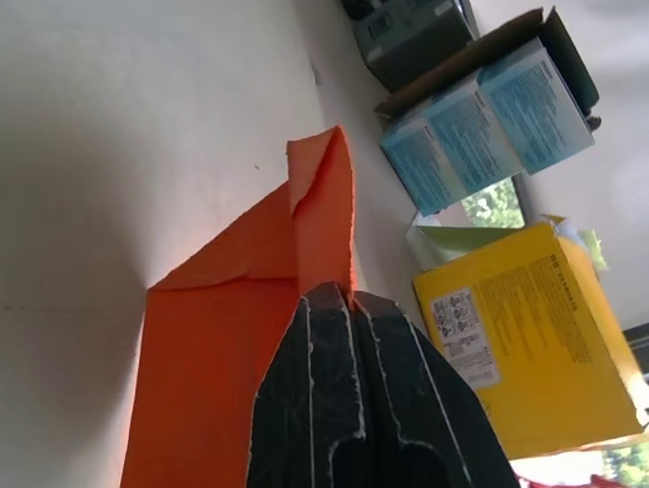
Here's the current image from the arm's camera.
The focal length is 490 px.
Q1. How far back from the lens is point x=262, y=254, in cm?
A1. 13.9cm

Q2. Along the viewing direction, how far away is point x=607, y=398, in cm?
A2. 28.7cm

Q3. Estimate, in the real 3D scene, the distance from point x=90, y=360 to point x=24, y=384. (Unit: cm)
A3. 1.9cm

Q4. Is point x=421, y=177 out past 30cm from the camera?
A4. yes

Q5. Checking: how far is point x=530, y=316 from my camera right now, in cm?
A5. 31.6cm

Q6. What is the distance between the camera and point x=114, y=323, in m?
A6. 0.146m

